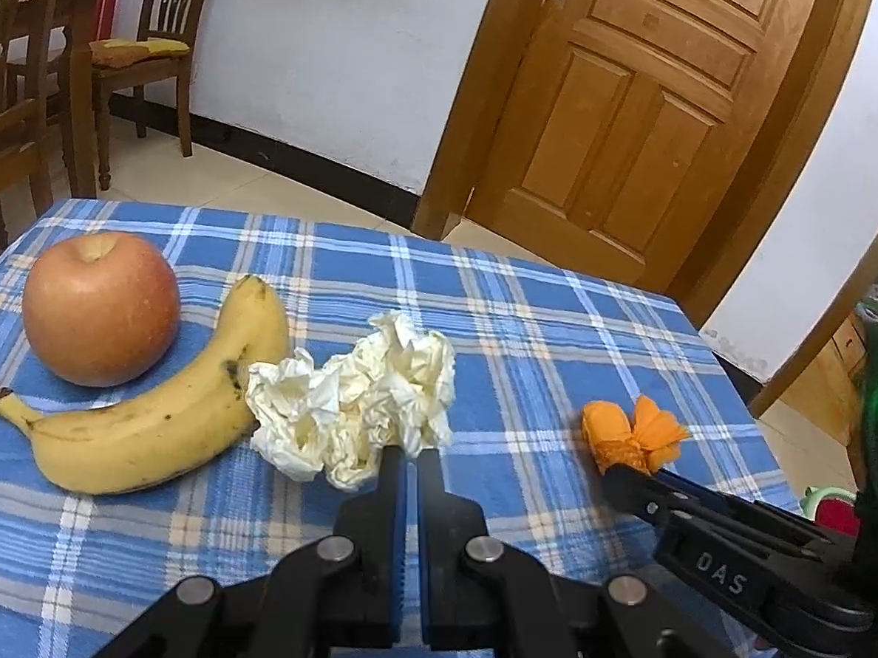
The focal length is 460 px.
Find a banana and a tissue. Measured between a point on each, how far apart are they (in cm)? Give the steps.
Banana: pixel (135, 443), depth ≈ 13.1 cm
Tissue: pixel (332, 416), depth ≈ 13.0 cm
Gap across the image ≈ 7.2 cm
Depth gap = 13.1 - 13.0 = 0.1 cm
Total distance = √(gap across the image² + depth gap²) = √(7.2² + 0.1²) = 7.2 cm
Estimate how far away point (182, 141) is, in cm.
144.5
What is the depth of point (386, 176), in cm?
140.2
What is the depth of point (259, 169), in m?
1.535
